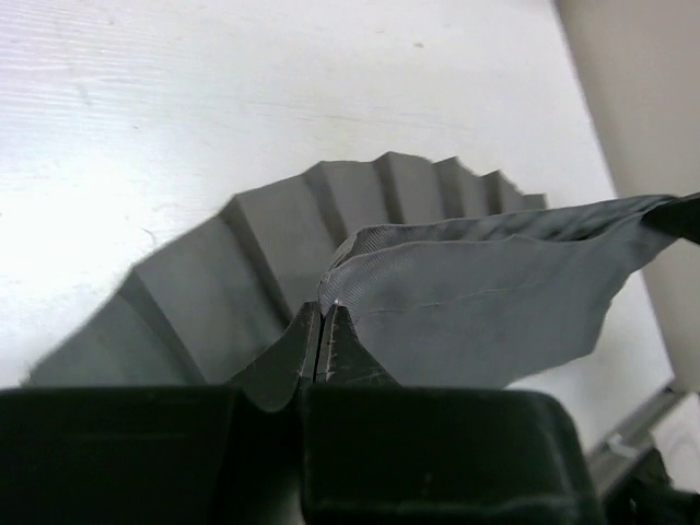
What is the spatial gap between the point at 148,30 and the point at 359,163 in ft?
0.60

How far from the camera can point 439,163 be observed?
1.426ft

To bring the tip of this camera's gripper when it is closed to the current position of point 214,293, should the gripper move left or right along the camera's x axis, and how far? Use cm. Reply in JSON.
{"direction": "left", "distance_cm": 7.4}

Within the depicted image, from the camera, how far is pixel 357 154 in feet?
1.23

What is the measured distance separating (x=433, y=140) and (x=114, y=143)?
0.30 meters

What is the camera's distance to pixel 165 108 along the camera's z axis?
283 mm

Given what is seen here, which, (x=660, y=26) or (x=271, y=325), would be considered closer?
(x=271, y=325)

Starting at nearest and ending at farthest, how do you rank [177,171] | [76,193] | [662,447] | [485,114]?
[76,193] < [177,171] < [485,114] < [662,447]

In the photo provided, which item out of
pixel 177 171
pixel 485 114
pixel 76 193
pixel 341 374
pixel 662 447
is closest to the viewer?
pixel 341 374

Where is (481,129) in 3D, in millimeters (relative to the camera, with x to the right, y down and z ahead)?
(163, -159, 497)

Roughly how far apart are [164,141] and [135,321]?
0.12m

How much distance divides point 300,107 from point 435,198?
152 millimetres

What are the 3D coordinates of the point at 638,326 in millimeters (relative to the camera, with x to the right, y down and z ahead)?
(433, 87, 621)

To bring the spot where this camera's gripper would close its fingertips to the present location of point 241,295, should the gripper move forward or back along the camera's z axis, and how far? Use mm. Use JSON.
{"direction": "forward", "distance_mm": 130}

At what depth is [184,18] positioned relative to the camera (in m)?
0.30

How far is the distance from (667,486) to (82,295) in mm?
645

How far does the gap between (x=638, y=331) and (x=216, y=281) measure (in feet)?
2.04

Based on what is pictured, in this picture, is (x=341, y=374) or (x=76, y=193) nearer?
(x=341, y=374)

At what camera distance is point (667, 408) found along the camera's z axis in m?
0.62

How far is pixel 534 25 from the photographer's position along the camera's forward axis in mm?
643

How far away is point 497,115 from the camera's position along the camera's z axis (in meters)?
0.52

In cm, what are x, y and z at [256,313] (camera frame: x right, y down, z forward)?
(-5.6, 3.1, 28.2)

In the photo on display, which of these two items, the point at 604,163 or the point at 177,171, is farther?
the point at 604,163

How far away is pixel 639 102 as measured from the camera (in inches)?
25.89

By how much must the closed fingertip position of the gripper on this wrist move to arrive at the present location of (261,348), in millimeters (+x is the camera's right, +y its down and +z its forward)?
(-46, 36, 129)

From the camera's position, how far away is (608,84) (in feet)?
2.25

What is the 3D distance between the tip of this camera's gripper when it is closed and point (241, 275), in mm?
148
